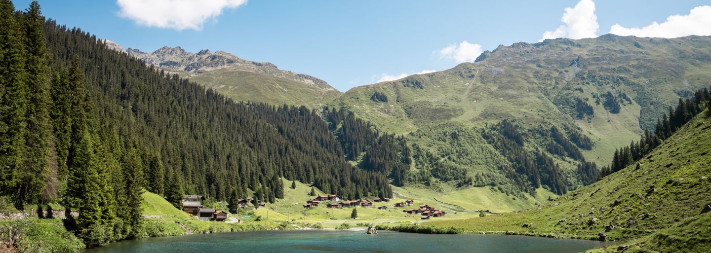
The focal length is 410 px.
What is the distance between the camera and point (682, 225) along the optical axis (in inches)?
1452

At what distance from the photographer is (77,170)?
63812 mm

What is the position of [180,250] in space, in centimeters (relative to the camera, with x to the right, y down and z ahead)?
(-2752, 1948, 6381)

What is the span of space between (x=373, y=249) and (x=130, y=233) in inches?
1818

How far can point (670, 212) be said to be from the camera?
207 feet

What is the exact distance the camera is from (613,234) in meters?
69.6

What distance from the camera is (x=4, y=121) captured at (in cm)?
5238

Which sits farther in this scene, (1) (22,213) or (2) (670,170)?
(2) (670,170)

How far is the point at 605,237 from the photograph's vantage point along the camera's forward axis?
69938mm

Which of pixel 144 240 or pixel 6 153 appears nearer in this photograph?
pixel 6 153

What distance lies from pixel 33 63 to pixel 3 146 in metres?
20.4

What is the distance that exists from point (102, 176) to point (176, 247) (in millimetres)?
16678

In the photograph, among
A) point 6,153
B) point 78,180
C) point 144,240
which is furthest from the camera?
point 144,240

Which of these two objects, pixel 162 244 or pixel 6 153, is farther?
pixel 162 244

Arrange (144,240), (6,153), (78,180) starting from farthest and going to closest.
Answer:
1. (144,240)
2. (78,180)
3. (6,153)

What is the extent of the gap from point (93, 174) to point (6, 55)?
802 inches

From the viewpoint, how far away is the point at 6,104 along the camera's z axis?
5319cm

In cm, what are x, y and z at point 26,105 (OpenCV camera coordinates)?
(-4603, -290, 5678)

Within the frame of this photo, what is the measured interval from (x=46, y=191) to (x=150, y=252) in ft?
56.4

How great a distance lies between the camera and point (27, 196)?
55.4 meters

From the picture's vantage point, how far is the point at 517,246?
236ft

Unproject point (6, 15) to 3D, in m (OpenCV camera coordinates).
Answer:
(-53.98, -17.24, 62.72)

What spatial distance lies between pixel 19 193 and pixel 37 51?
28318 millimetres
